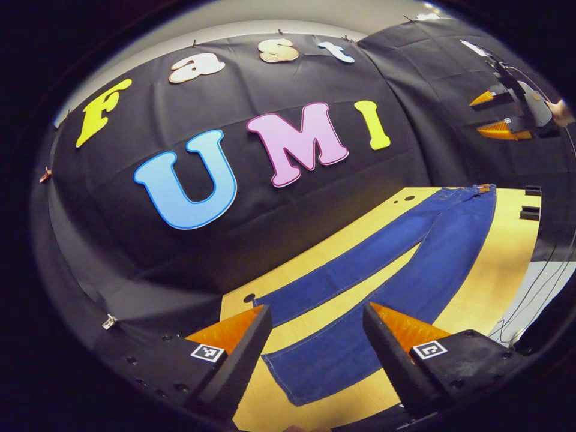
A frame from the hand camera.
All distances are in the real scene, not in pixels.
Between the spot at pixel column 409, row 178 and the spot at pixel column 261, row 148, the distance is 83 centimeters.
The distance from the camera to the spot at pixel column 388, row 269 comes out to 44 centimeters.
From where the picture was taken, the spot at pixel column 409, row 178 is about 92 centimeters away.
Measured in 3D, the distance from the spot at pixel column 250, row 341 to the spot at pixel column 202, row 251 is 68 centimeters.
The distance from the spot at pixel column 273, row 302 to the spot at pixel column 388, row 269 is 38 centimeters.
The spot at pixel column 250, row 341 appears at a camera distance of 9 centimeters.
